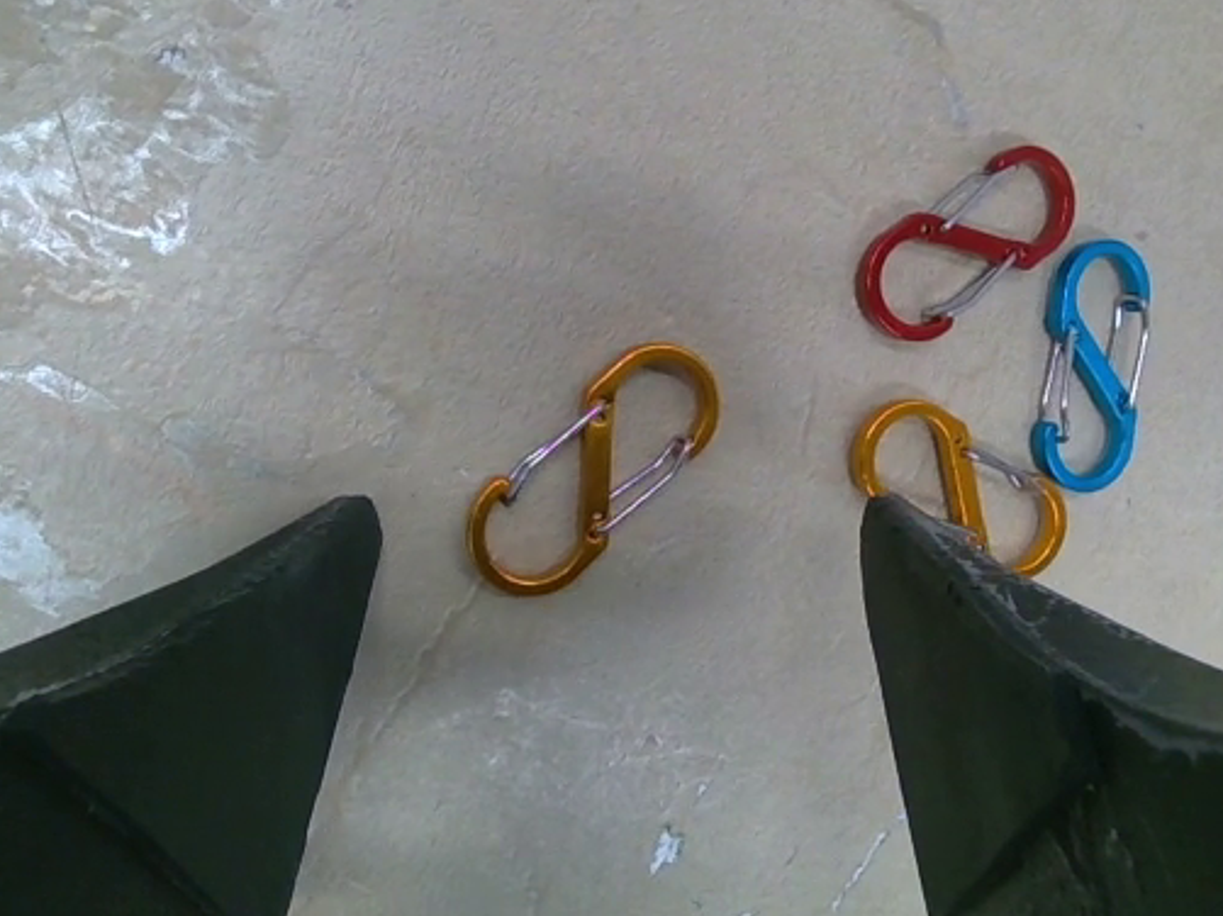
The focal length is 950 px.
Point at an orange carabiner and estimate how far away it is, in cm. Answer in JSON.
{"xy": [659, 356], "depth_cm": 16.5}
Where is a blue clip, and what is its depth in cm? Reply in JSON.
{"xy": [1075, 349], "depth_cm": 19.0}
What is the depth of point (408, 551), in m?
0.15
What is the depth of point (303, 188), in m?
0.15
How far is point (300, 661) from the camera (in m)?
0.12
